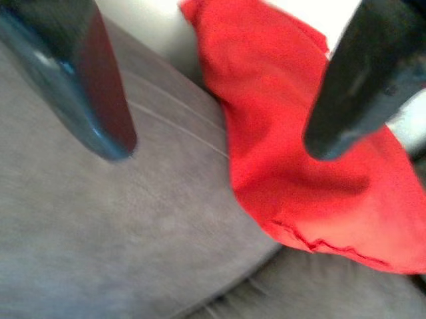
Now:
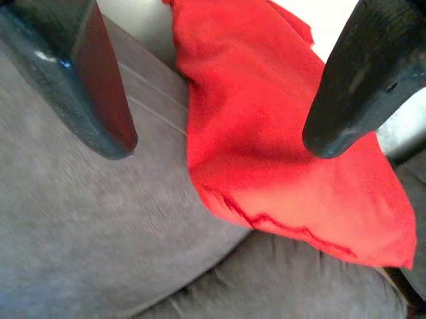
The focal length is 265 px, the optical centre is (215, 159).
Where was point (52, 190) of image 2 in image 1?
[114, 215]
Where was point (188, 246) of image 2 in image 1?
[228, 258]
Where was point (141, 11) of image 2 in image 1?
[164, 29]
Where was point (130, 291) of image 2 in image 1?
[173, 301]
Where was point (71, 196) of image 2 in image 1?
[130, 220]
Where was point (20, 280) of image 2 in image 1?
[81, 295]
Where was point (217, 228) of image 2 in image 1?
[254, 241]
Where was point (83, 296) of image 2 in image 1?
[132, 307]
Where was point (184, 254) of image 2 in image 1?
[223, 266]
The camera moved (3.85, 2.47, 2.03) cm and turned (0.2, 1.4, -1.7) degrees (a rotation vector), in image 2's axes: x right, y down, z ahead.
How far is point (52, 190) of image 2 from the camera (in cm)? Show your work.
In image 1: (114, 215)
Lens distortion: small
With the camera's turn undone = (114, 215) rotated by (-0.2, -1.4, 1.7) degrees = (105, 213)
Disparity in x = 105 - 52 = 53 px
Pixels from centre = 105 - 215 = -110 px
Depth = (focal length * move right - pixels from centre * move ahead) / disparity = (265 * 3.85 - (-110) * 2.03) / 53 = (1020.25 - (-223.3)) / 53 = 1243.55 / 53 = 23.5 cm
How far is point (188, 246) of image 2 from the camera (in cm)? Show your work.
In image 1: (228, 258)
Lens distortion: small
With the camera's turn undone = (228, 258) rotated by (-0.2, -1.4, 1.7) degrees = (219, 259)
Disparity in x = 219 - 188 = 31 px
Pixels from centre = 219 - 215 = 4 px
Depth = (focal length * move right - pixels from centre * move ahead) / disparity = (265 * 3.85 - 4 * 2.03) / 31 = (1020.25 - 8.12) / 31 = 1012.13 / 31 = 32.6 cm
